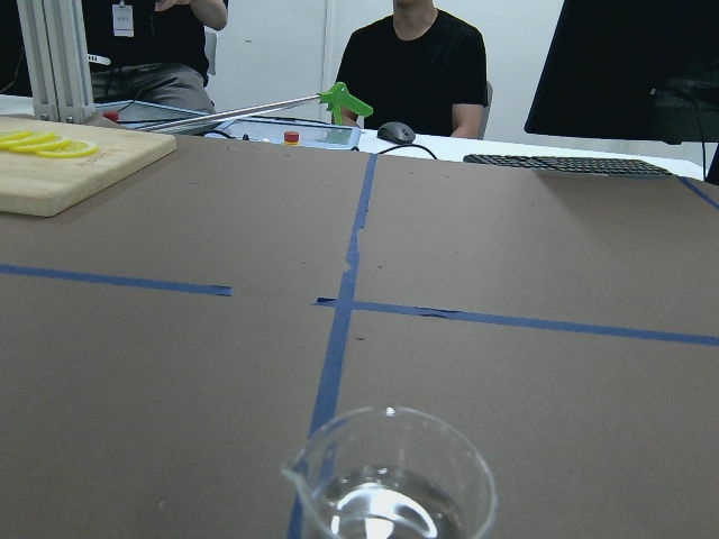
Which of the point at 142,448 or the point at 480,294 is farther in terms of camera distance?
the point at 480,294

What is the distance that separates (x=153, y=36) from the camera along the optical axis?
155.0 cm

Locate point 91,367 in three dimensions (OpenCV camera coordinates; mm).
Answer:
(-130, 48, 251)

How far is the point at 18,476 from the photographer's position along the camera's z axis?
192 mm

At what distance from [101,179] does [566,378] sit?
0.41 meters

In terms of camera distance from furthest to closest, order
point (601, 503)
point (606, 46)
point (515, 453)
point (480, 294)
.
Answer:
1. point (606, 46)
2. point (480, 294)
3. point (515, 453)
4. point (601, 503)

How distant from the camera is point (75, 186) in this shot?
431 millimetres

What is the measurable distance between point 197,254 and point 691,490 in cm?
31.7

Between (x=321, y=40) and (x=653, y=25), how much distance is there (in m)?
1.95

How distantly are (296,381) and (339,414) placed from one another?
0.03 m

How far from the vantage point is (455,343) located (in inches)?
11.75

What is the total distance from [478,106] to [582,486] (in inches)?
61.01

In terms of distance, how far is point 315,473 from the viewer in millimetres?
204

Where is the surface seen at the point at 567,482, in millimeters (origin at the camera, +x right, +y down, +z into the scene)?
(85, 88, 213)

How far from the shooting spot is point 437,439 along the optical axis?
0.23m

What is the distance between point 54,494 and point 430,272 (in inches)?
10.39

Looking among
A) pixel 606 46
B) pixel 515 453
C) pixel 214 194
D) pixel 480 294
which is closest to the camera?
pixel 515 453

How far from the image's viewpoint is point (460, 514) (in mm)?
194

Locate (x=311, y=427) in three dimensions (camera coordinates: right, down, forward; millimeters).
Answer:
(-22, 70, 229)

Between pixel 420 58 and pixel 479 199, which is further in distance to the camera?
pixel 420 58

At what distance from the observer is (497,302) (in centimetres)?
34.6

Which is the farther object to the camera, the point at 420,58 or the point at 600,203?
the point at 420,58

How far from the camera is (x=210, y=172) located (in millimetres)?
549
